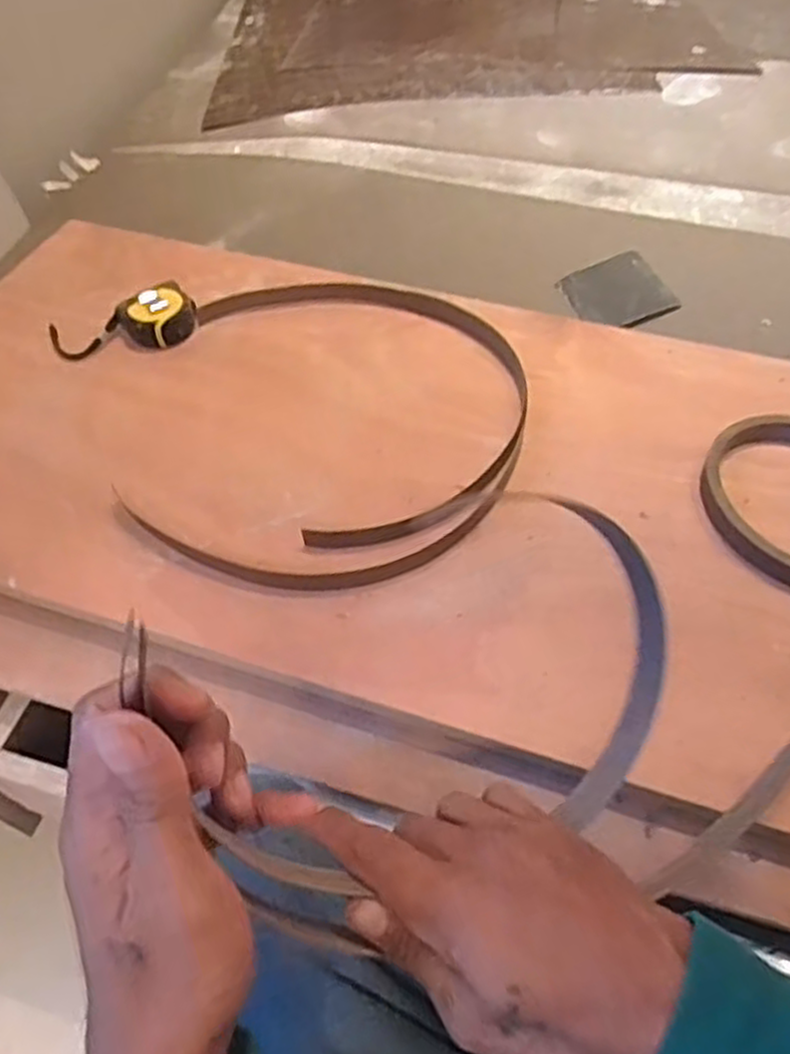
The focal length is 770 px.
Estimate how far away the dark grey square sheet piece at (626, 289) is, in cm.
85.2
